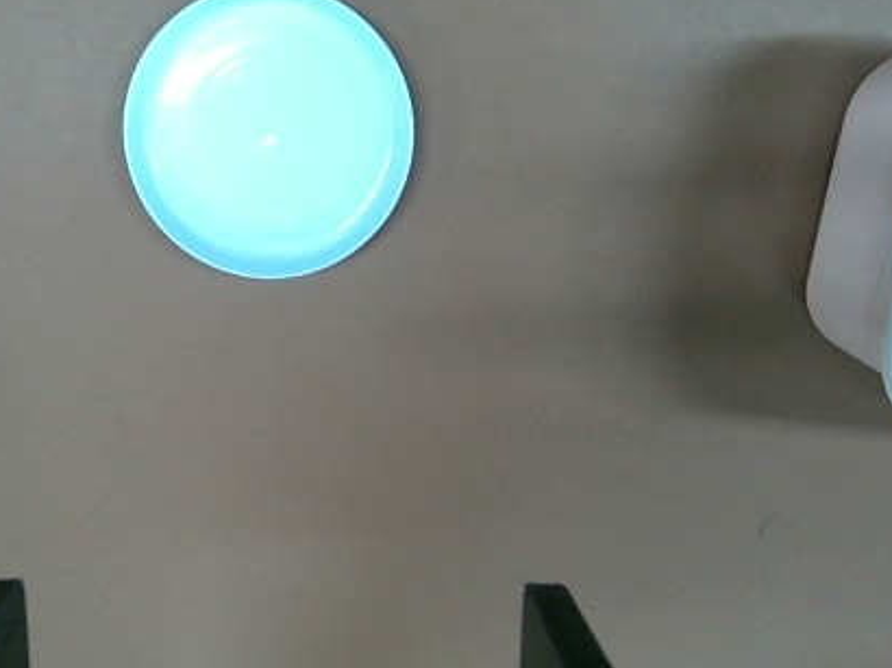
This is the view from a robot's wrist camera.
[INFO] the pale blue plate near [268, 101] left or right of hand: left
[INFO] TCP to the pale blue plate near [268, 101] along tool axis: 39.5 cm
[INFO] Image vertical correction to aim the gripper at the pale blue plate near [268, 101]: up
